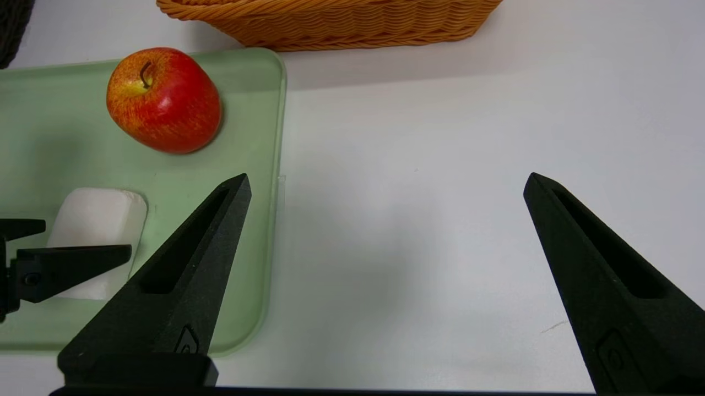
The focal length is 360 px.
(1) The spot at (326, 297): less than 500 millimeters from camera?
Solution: Yes
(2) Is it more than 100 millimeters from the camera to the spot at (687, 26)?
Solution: Yes
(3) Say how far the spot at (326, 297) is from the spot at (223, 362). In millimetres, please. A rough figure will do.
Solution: Around 85 millimeters, point to point.
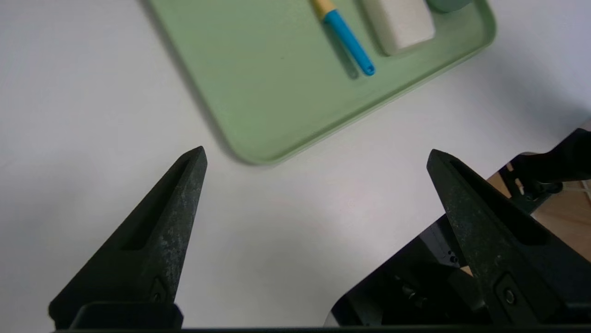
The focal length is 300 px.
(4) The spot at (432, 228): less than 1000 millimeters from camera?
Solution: Yes
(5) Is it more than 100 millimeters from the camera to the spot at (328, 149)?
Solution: Yes
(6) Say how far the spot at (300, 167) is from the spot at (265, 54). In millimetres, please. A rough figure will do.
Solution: Around 114 millimeters, point to point.
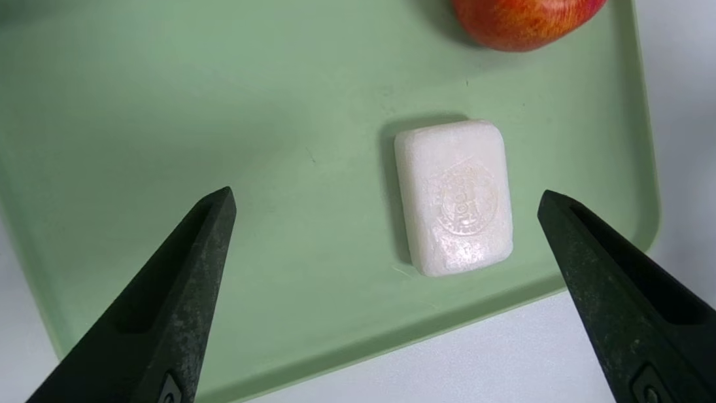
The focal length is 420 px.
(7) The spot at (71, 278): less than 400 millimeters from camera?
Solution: Yes
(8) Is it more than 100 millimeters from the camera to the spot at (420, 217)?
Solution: Yes
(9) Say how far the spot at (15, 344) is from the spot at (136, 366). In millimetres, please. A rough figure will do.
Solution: Around 224 millimeters, point to point.
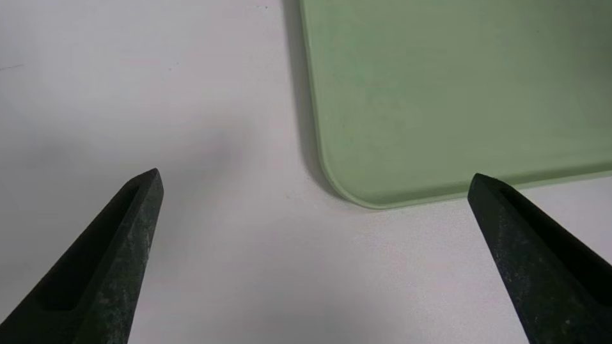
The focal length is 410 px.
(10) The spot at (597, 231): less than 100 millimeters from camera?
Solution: No
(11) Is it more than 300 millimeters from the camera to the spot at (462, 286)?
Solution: No
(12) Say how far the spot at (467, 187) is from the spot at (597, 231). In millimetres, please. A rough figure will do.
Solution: Around 105 millimeters, point to point.
